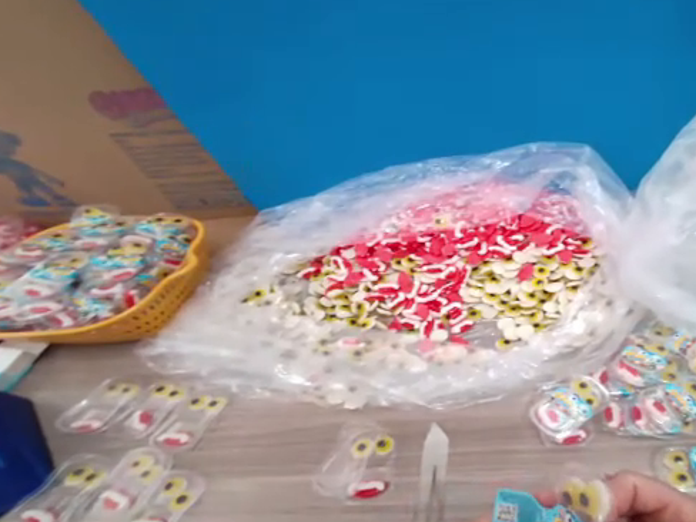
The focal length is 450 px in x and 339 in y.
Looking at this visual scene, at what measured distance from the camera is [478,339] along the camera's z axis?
0.494 meters

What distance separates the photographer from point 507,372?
0.425 metres

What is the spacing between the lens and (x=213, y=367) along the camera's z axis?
1.835 ft

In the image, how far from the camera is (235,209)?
2.870ft

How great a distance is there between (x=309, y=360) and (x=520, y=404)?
236 mm

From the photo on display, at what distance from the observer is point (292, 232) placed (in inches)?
24.88

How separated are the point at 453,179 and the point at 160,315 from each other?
15.72 inches

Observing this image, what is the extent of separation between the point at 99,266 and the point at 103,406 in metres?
0.199

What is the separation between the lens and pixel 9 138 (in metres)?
0.788

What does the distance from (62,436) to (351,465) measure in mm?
315

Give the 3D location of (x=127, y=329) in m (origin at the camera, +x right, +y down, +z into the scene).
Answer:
(-0.224, 0.102, 0.613)

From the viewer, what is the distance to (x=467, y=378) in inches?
17.24

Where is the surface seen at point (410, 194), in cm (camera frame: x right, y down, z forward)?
(7.6, -10.9, 56.2)

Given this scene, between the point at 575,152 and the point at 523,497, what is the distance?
1.367ft

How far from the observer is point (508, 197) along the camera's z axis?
511 millimetres

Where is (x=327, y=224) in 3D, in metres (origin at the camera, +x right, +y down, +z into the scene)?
(-0.020, -0.061, 0.625)

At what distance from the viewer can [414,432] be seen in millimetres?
436
